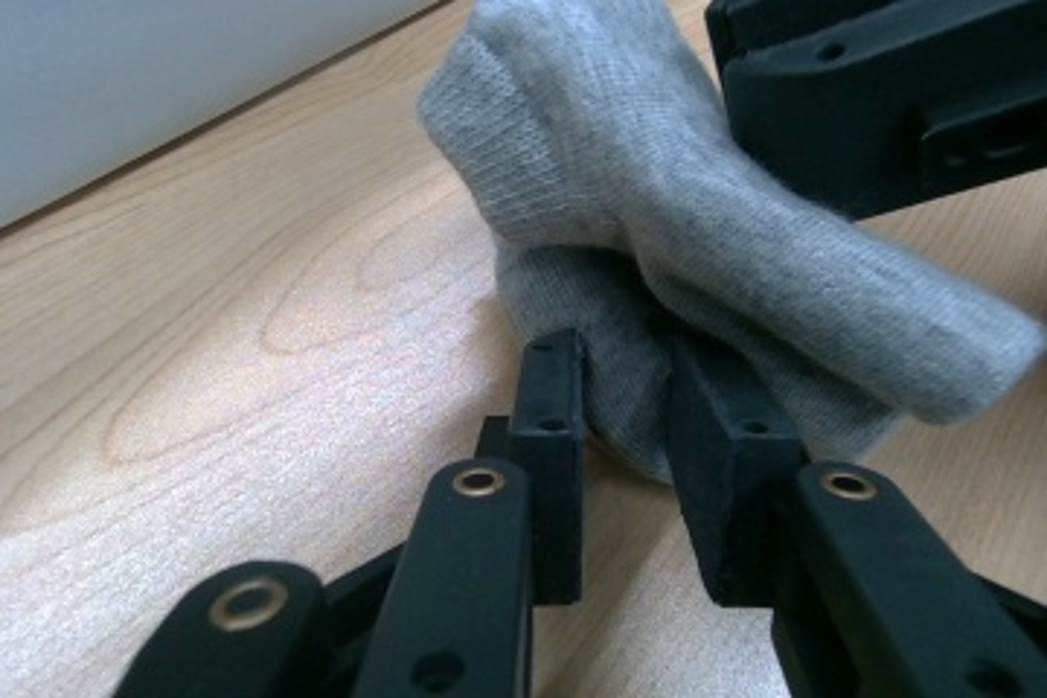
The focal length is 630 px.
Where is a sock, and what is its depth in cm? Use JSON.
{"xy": [705, 248], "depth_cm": 7.0}
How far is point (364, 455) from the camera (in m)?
0.11
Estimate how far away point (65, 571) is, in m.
0.09
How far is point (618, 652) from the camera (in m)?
0.10
